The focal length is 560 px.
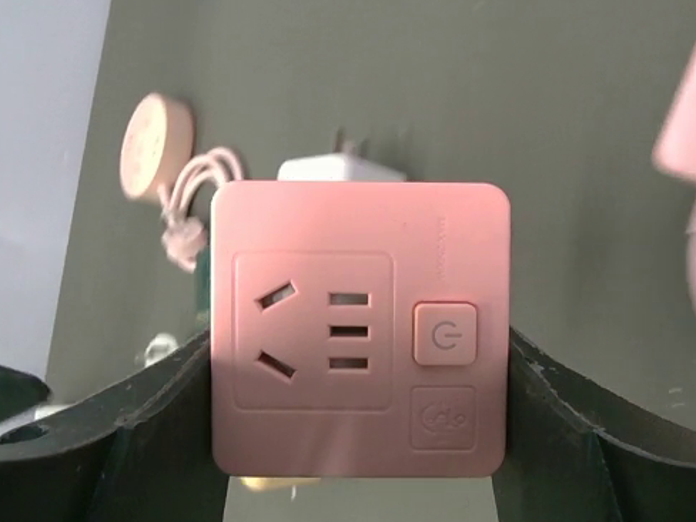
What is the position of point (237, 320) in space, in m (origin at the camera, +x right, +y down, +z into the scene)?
(-0.021, 0.011, 0.110)

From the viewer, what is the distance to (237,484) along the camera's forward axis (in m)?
0.41

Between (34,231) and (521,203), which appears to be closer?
(521,203)

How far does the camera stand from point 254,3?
1.573 feet

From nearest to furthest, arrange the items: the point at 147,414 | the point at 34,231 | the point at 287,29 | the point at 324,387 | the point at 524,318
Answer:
the point at 147,414 → the point at 324,387 → the point at 524,318 → the point at 287,29 → the point at 34,231

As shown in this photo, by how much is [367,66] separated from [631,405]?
0.31 meters

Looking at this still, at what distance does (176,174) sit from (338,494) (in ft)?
1.07

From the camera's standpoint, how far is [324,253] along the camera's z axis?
109 mm

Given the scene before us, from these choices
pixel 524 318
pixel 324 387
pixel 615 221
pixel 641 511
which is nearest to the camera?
pixel 641 511

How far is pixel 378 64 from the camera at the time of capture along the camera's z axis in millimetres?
351

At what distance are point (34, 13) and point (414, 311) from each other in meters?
0.87

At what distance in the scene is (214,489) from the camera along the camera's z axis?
11.4 cm

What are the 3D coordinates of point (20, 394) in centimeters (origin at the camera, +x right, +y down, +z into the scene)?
(-15.1, 6.2, 26.6)

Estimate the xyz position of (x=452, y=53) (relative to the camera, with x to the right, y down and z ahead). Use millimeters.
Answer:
(59, -116, 306)

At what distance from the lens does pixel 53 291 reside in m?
0.83

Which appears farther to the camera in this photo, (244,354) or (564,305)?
(564,305)

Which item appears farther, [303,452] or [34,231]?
[34,231]

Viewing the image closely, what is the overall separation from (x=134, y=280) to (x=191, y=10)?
0.28 m

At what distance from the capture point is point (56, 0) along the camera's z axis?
0.79m

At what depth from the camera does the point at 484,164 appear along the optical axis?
0.925 ft

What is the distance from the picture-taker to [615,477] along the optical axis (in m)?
0.07

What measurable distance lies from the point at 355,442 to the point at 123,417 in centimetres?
4.5

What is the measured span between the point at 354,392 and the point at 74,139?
2.756ft
